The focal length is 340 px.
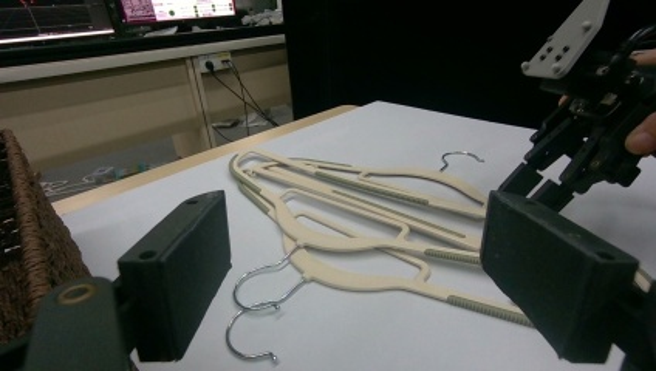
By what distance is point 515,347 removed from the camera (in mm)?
215

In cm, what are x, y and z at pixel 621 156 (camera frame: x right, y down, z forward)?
(20.9, -2.1, 23.8)

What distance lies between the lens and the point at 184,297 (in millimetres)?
73

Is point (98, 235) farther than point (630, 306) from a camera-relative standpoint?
Yes

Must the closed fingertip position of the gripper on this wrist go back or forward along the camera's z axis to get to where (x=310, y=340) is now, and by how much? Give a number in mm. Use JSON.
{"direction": "forward", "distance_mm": 114}

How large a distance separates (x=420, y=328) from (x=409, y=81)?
114.0 centimetres

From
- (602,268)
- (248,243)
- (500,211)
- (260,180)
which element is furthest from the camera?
(260,180)

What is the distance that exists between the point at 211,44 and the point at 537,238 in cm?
171.7

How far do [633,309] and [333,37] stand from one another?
150.9 centimetres

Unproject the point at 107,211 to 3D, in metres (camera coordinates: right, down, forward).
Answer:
(-0.262, 0.030, 0.396)

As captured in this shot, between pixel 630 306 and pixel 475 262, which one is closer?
pixel 630 306

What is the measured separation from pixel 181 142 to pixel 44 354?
7.138 ft

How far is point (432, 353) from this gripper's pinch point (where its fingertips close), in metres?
0.154

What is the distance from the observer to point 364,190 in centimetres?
40.4

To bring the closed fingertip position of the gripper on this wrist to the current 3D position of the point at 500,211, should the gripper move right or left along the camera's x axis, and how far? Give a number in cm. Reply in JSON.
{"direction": "right", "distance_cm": 3.7}

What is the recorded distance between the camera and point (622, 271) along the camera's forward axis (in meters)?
0.062

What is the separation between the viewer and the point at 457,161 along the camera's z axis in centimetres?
45.9

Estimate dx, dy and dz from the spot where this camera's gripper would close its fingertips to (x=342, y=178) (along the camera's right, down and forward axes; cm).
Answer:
(0.9, -1.6, 30.9)

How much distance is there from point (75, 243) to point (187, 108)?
4.901 ft

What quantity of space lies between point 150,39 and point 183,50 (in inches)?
5.21

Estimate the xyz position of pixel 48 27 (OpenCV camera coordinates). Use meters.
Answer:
(-1.319, -0.750, 1.572)

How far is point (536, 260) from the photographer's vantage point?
0.077 meters

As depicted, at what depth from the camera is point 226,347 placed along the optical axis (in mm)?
227

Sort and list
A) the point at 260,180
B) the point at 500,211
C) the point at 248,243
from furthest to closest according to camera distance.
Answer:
the point at 260,180, the point at 248,243, the point at 500,211

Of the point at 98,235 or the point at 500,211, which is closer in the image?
the point at 500,211

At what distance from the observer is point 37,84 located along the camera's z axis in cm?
127.2

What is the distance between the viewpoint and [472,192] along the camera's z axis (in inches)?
15.09
